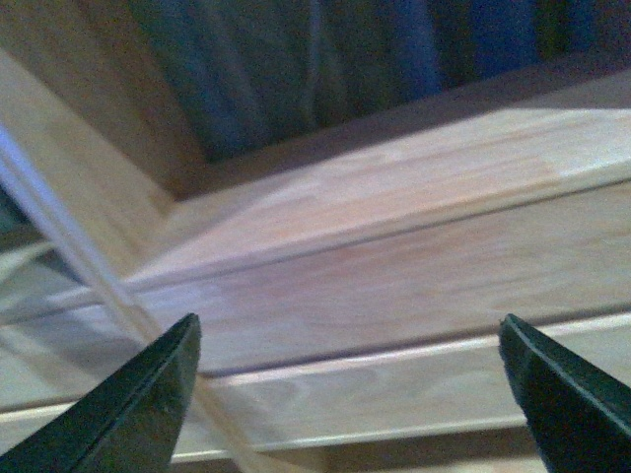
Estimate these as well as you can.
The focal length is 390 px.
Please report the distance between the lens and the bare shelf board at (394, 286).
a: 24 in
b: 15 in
b
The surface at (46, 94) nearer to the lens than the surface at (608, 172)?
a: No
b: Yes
a
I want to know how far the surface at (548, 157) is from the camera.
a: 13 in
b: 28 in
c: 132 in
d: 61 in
a
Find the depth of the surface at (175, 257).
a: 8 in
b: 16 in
b
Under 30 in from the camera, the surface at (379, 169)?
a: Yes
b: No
a
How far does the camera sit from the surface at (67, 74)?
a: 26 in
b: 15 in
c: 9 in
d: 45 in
b
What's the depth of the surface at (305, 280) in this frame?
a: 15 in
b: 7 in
a
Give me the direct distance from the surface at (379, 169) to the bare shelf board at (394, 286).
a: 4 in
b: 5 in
b
